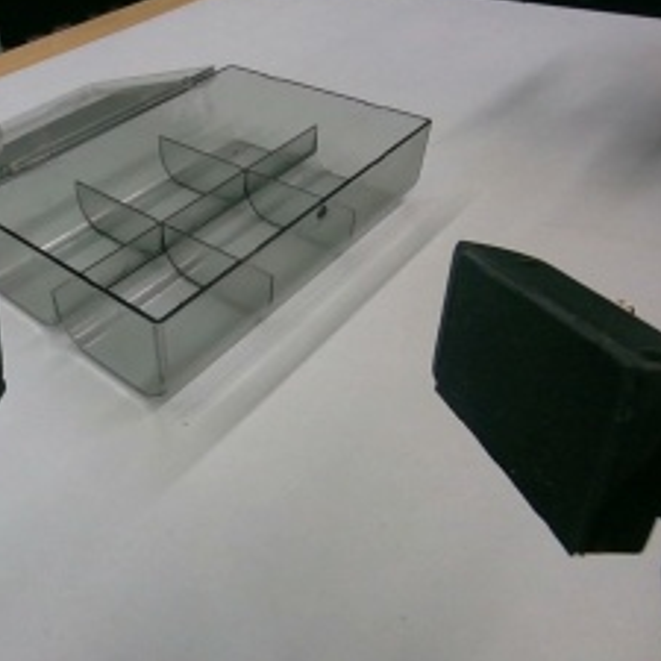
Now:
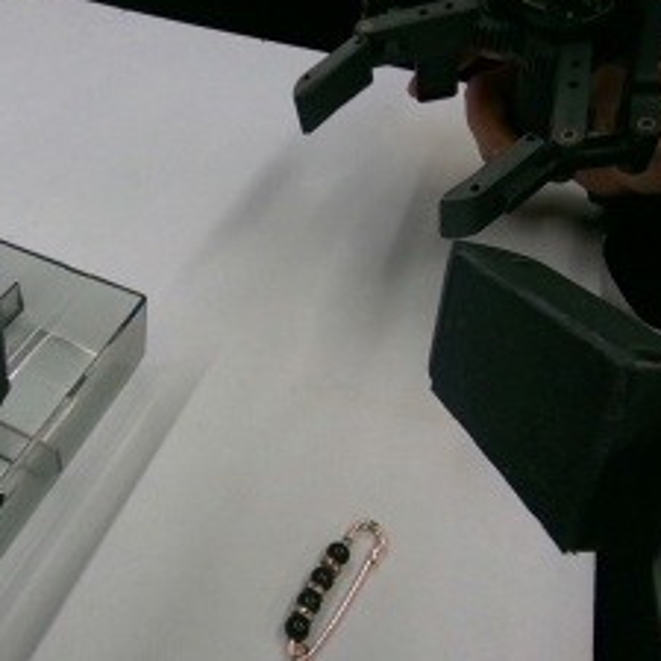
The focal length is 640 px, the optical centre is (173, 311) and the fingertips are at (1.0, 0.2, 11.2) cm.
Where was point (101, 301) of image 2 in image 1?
[388, 124]
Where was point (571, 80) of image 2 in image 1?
out of view
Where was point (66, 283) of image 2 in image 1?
[360, 115]
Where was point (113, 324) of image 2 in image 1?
[398, 135]
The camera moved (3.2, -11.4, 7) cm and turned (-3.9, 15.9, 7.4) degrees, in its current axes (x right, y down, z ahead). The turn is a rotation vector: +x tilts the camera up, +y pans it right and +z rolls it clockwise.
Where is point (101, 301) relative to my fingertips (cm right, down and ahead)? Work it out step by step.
In image 1: (388, 124)
Lens distortion: small
Corrected for the turn = (388, 124) rotated by (3.9, -15.9, -7.4) degrees = (178, 71)
Shift in y = 71 − 301 = -230 px
Pixels from centre = 71 − 311 = -240 px
Depth = (focal length × move down − pixels from centre × move ahead) ÷ shift = (640 × (-11.4) − (-240) × 7) ÷ (-230) = (-7296 − (-1680)) ÷ (-230) = -5616 ÷ (-230) = 24.4 cm
Right of the camera = (x − centre x) × depth ÷ focal length = (101 − 173) × 24.4 ÷ 640 = -2.7 cm
Down from the camera = (y − centre y) × depth ÷ focal length = (301 − 311) × 24.4 ÷ 640 = -0.4 cm
Offset = (right, down, depth) − fingertips = (-2.7, -0.4, 24.4) − (1.0, 0.2, 11.2) = (-3.7, -0.6, 13.2) cm
Would closing now pinch that exact spot? no
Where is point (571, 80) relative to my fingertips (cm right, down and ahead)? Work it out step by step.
In image 1: out of view, so can't triangulate
Depth by eye ≈ 22.6 cm
Right of the camera ≈ 14.2 cm
Down from the camera ≈ -8.3 cm
Offset = (right, down, depth) − fingertips = (14.2, -8.3, 22.6) − (1.0, 0.2, 11.2) = (13.2, -8.5, 11.4) cm
Would closing now pinch that exact spot? no
